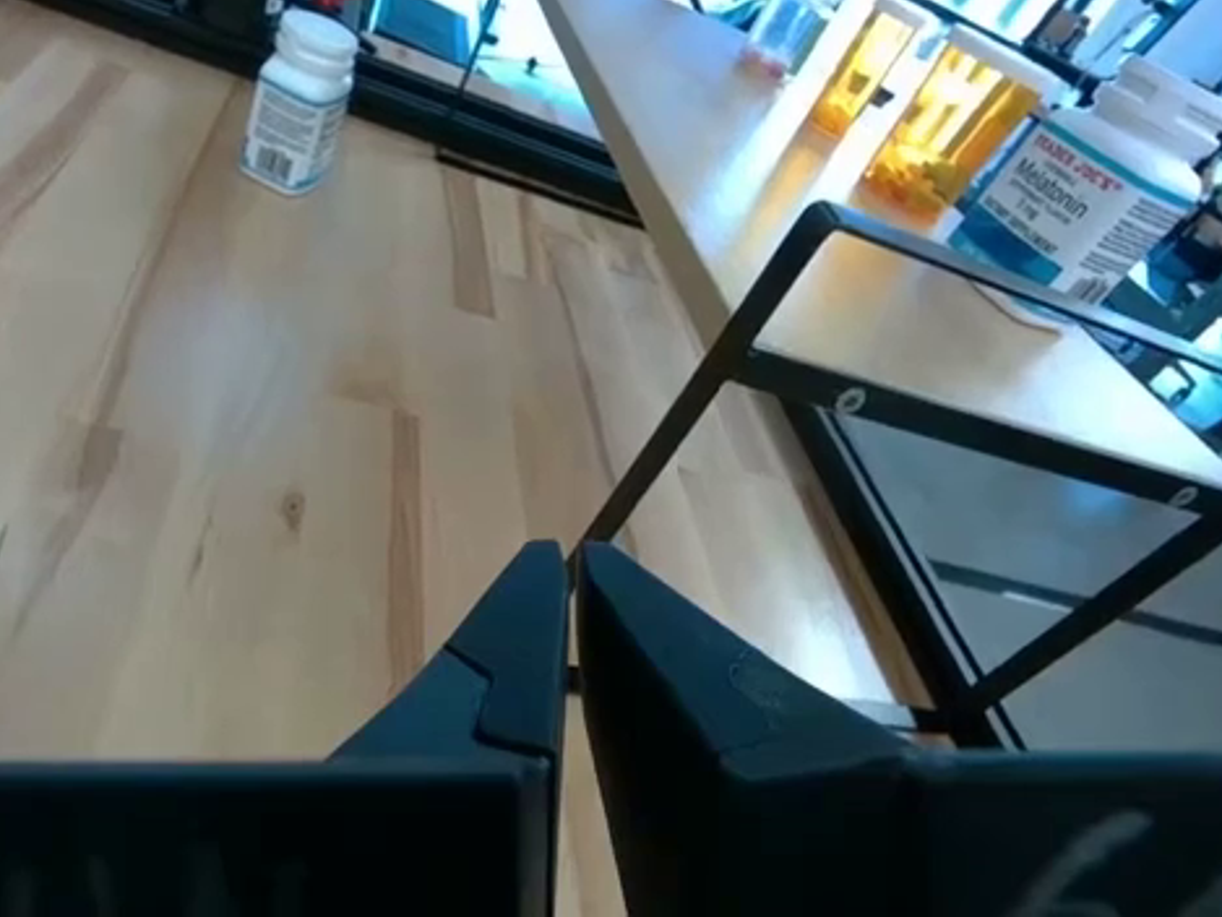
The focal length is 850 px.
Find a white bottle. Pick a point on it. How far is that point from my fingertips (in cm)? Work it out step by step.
Where the fingertips would meet: pixel (586, 590), depth ~ 10.9 cm
White bottle: pixel (306, 82), depth ~ 42.2 cm
Ahead = object depth - fingertip depth = 42.2 - 10.9 = 31.3 cm
Right of the fingertips ~ -10.9 cm
Down from the fingertips ~ -19.9 cm
Straight-line distance = sqrt(ahead**2 + right**2 + down**2) = sqrt(31.3**2 + (-10.9)**2 + (-19.9)**2) = 38.7 cm
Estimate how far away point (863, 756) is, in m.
0.06
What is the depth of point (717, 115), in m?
0.34
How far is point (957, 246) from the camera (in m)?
0.32
